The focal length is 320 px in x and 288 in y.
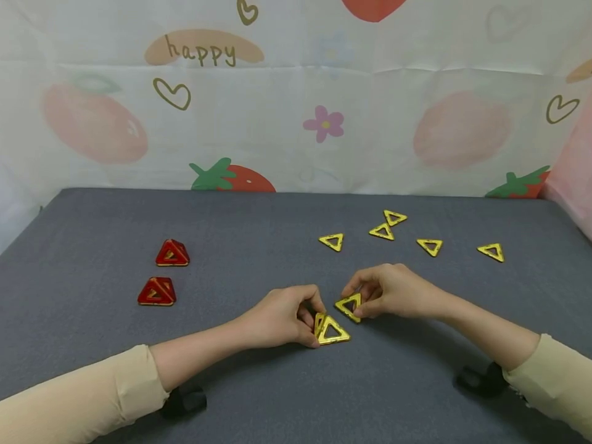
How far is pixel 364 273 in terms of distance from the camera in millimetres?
418

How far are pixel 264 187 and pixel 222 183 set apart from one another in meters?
0.083

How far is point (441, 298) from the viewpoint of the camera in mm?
355

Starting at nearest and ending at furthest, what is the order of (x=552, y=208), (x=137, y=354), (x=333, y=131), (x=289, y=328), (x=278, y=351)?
(x=137, y=354)
(x=289, y=328)
(x=278, y=351)
(x=333, y=131)
(x=552, y=208)

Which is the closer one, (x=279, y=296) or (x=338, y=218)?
(x=279, y=296)

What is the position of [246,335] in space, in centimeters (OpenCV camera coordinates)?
(-5.2, 13.5, 34.2)

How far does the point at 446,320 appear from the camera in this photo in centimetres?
35.2

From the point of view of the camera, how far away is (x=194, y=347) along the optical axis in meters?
0.318

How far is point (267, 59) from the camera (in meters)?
0.452

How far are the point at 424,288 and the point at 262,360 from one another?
0.225m

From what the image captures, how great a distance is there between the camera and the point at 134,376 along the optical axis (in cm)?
28.9

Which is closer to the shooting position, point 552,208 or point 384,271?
point 384,271

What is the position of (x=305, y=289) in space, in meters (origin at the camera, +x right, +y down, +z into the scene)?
(0.012, 0.097, 0.412)

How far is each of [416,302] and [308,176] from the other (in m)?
0.351

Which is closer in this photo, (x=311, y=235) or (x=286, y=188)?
(x=311, y=235)

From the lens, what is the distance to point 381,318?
0.433m

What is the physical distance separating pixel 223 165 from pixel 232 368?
1.262 ft

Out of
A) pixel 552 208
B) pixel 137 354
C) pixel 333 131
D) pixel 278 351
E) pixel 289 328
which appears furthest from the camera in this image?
pixel 552 208

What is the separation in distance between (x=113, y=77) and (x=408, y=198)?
551 mm

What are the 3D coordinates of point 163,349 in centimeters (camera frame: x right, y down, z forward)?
(-12.7, 13.6, 31.4)

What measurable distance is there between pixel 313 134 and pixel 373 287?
307 millimetres

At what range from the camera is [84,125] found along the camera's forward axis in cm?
55.0

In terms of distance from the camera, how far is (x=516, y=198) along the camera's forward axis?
2.123ft
